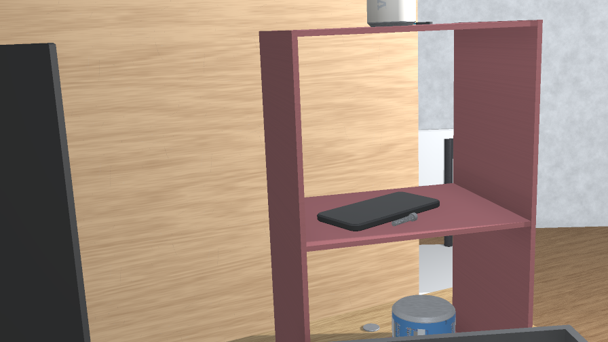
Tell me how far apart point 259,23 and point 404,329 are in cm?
53.3

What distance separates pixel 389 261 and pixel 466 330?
0.320m

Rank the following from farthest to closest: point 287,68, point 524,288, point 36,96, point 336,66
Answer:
1. point 336,66
2. point 524,288
3. point 287,68
4. point 36,96

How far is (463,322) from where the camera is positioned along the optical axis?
3.060 feet

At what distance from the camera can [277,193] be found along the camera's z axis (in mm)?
798

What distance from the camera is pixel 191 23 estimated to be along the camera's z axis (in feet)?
3.290

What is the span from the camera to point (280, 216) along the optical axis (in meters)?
0.788

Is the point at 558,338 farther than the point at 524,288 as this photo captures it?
No

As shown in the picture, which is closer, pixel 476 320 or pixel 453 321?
pixel 453 321

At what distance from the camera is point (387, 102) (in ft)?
3.848

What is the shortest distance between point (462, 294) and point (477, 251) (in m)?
0.087

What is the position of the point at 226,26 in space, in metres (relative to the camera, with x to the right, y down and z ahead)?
(-0.118, -0.223, 1.027)

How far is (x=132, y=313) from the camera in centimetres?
104.3

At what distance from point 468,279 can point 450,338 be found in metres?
0.221

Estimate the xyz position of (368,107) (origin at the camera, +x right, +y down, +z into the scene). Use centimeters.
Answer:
(11.1, -11.0, 115.8)

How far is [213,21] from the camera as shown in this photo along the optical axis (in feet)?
3.335

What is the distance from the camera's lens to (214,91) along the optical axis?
1037 millimetres
